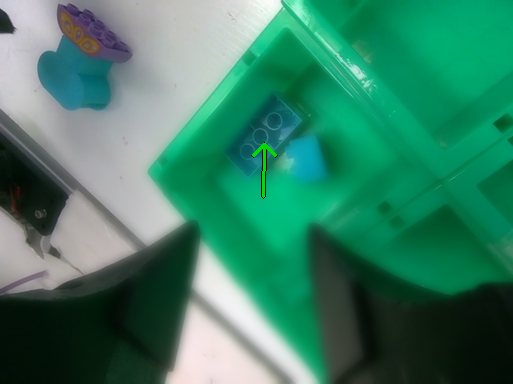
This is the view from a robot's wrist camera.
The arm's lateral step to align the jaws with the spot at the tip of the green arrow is 0.006 meters to the right.
